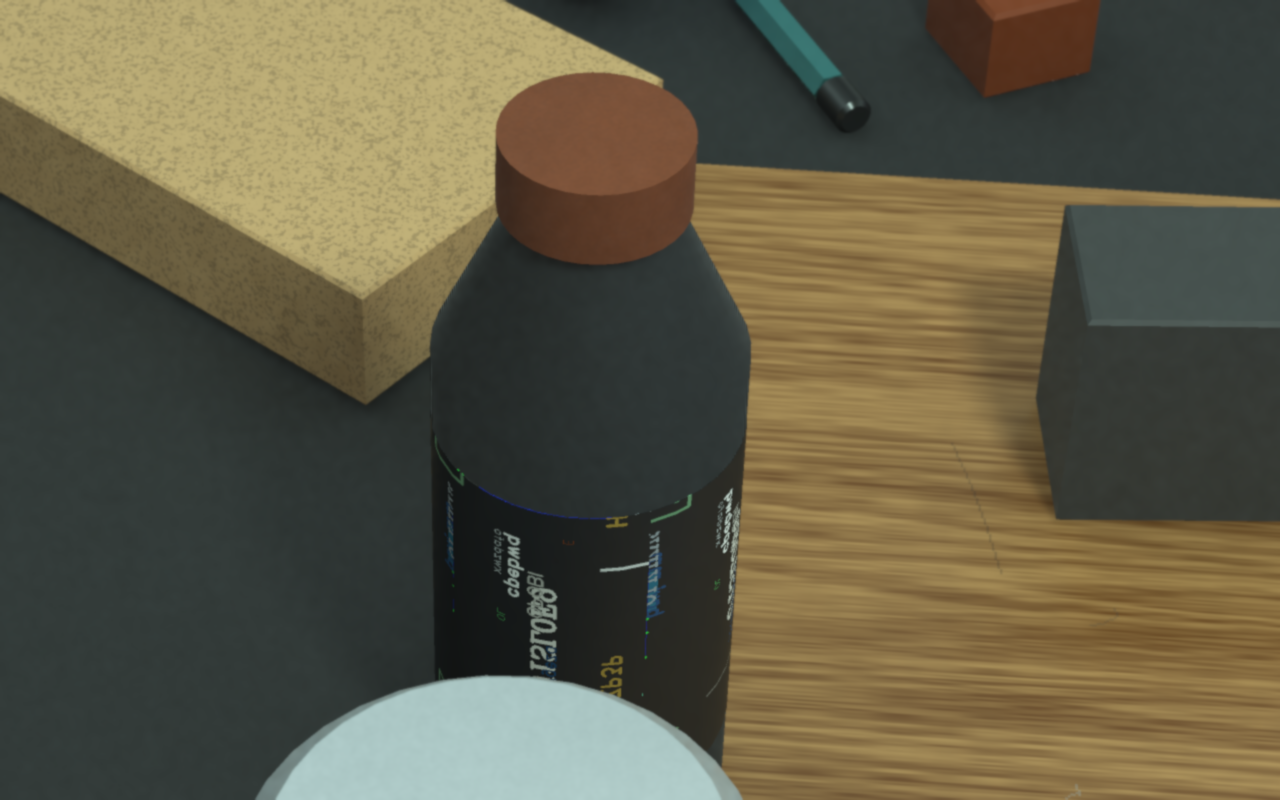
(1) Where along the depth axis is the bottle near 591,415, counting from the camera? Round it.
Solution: 48 cm.
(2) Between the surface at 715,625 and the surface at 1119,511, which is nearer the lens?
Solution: The surface at 715,625.
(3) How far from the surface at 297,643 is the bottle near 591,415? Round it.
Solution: 12 cm.
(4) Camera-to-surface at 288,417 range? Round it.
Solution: 63 cm.
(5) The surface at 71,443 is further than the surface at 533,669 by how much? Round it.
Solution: 11 cm.
